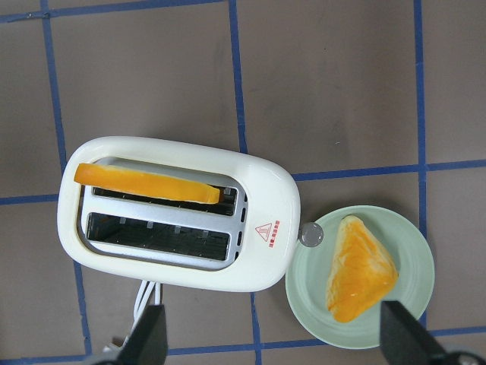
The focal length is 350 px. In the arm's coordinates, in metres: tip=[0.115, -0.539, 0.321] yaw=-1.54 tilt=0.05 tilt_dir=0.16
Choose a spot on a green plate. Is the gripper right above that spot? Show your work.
Green plate: pixel (306, 279)
Where the gripper would land: (259, 236)
Error right in the image ≈ 0.067 m
Error up in the image ≈ -0.097 m
Image right, in the arm's axes = (cos(yaw), sin(yaw)) = (cos(-1.54), sin(-1.54)) = (0.031, -1.000)
Image up, in the arm's axes = (-sin(yaw), cos(yaw)) = (1.000, 0.031)
Move = error right × image right + error up × image up = 0.067 × (0.031, -1.000) + (-0.097) × (1.000, 0.031) = (-0.095, -0.070) m
New position = tip + move = (0.115, -0.539) + (-0.095, -0.070) = (0.020, -0.609) m
Distance to move = √((-0.095)² + (-0.070)²) = 0.118 m
Lined up (within 0.02 m)? 0.118 ≥ 0.02, so no
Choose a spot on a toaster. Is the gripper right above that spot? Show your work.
Toaster: pixel (231, 245)
Where the gripper would land: (259, 236)
Error right in the image ≈ -0.026 m
Error up in the image ≈ -0.008 m
Image right, in the arm's axes = (cos(yaw), sin(yaw)) = (cos(-1.54), sin(-1.54)) = (0.031, -1.000)
Image up, in the arm's axes = (-sin(yaw), cos(yaw)) = (1.000, 0.031)
Move = error right × image right + error up × image up = -0.026 × (0.031, -1.000) + (-0.008) × (1.000, 0.031) = (-0.009, 0.026) m
New position = tip + move = (0.115, -0.539) + (-0.009, 0.026) = (0.106, -0.513) m
Distance to move = √((-0.009)² + 0.026²) = 0.028 m
Lined up (within 0.02 m)? 0.028 ≥ 0.02, so no
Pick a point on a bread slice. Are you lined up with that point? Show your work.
Bread slice: pixel (363, 275)
Where the gripper would land: (259, 236)
Error right in the image ≈ 0.132 m
Error up in the image ≈ -0.077 m
Image right, in the arm's axes = (cos(yaw), sin(yaw)) = (cos(-1.54), sin(-1.54)) = (0.031, -1.000)
Image up, in the arm's axes = (-sin(yaw), cos(yaw)) = (1.000, 0.031)
Move = error right × image right + error up × image up = 0.132 × (0.031, -1.000) + (-0.077) × (1.000, 0.031) = (-0.073, -0.134) m
New position = tip + move = (0.115, -0.539) + (-0.073, -0.134) = (0.042, -0.673) m
Distance to move = √((-0.073)² + (-0.134)²) = 0.153 m
Lined up (within 0.02 m)? 0.153 ≥ 0.02, so no
